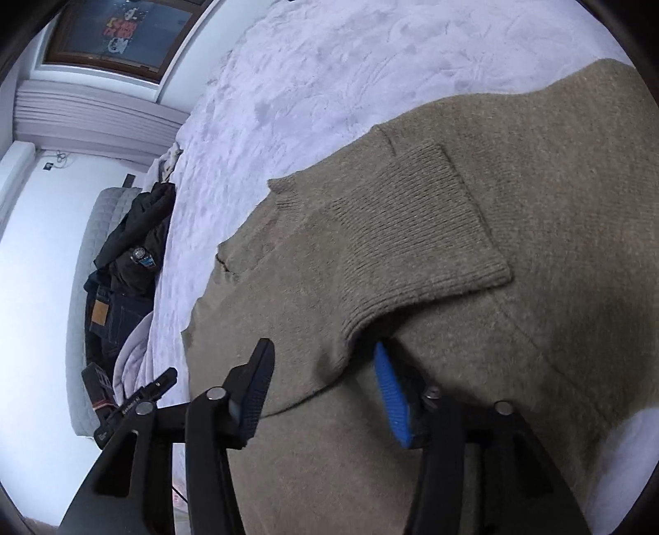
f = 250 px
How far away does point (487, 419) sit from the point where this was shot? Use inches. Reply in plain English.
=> The depth of point (487, 419) is 2.4 in.
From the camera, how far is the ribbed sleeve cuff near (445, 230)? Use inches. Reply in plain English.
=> The distance from the camera to the ribbed sleeve cuff near (445, 230) is 4.0 in.
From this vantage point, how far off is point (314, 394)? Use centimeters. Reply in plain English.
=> From where the picture was taken, point (314, 394) is about 14.6 cm away.
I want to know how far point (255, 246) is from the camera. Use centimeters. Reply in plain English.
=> Along the camera's viewing axis, point (255, 246) is 23.0 cm out.
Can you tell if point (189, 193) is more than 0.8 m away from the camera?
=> no
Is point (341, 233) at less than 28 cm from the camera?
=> yes
